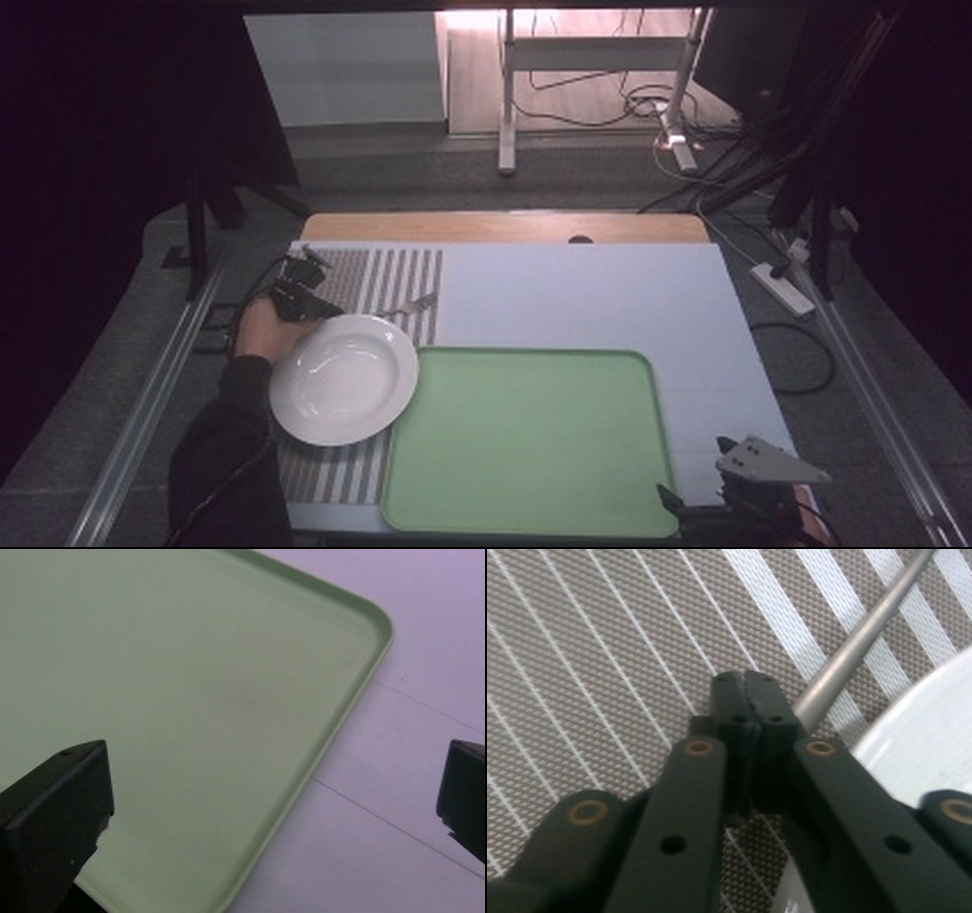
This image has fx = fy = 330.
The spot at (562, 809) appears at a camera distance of 6 cm.
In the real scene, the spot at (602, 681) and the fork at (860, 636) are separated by 9 cm, point to point.
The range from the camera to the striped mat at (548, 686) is 10 cm.
